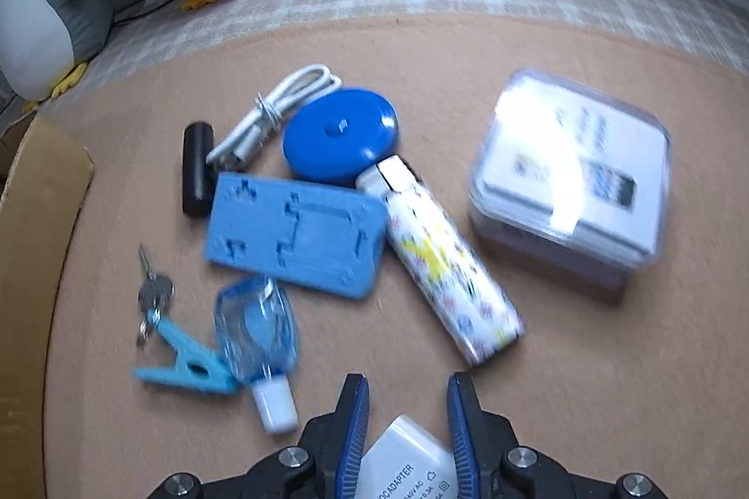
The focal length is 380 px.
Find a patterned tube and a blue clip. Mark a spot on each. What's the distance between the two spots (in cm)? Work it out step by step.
Patterned tube: at (449, 266), depth ≈ 12.9 cm
Blue clip: at (182, 362), depth ≈ 13.0 cm
Offset across the image ≈ 10.9 cm
Depth offset = 13.0 − 12.9 = 0.1 cm
Straight-line distance = √(offset across the image² + depth offset²) = √(10.9² + 0.1²) = 10.9 cm
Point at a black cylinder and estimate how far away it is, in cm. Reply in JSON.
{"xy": [197, 168], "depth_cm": 15.4}
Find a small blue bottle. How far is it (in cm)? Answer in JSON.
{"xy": [260, 334], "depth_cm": 13.1}
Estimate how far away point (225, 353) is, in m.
0.131
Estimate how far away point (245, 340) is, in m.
0.131
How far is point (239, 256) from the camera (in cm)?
14.5
